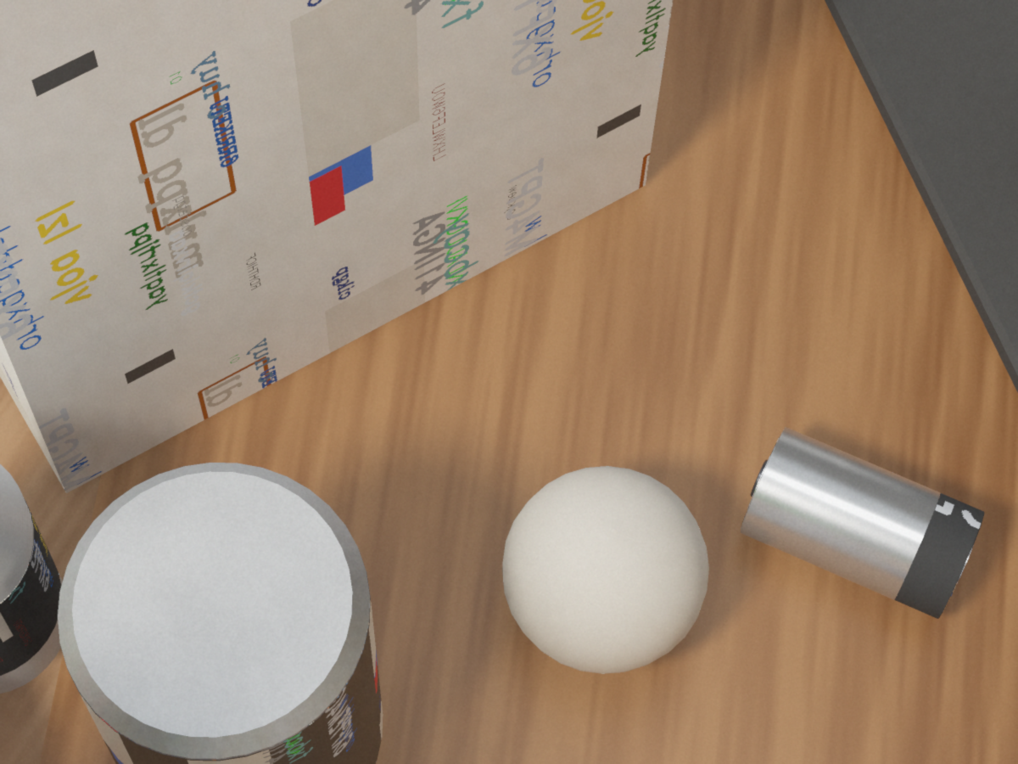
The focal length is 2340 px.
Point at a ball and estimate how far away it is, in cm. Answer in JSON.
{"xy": [605, 570], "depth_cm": 61.7}
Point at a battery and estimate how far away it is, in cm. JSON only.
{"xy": [862, 522], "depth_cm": 64.9}
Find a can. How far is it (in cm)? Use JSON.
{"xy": [223, 624], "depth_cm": 55.1}
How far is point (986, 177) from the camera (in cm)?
71.9
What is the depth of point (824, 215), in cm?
72.4
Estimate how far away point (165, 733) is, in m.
0.54
